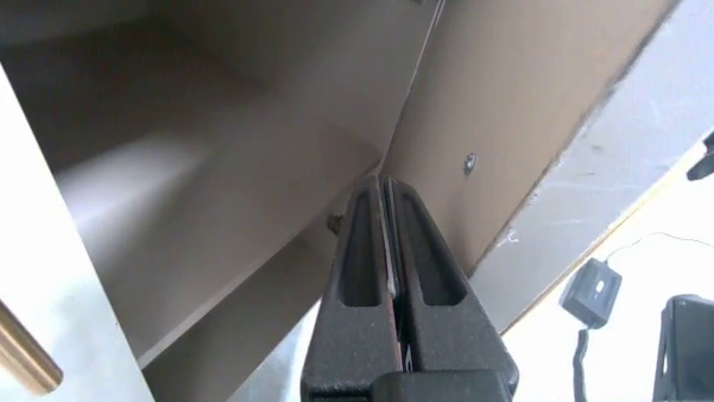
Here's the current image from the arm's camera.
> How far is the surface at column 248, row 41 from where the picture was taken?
Estimated at 0.544m.
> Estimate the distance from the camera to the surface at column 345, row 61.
Maybe 0.482m.
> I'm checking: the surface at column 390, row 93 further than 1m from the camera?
Nope
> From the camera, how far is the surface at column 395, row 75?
The depth is 0.457m.
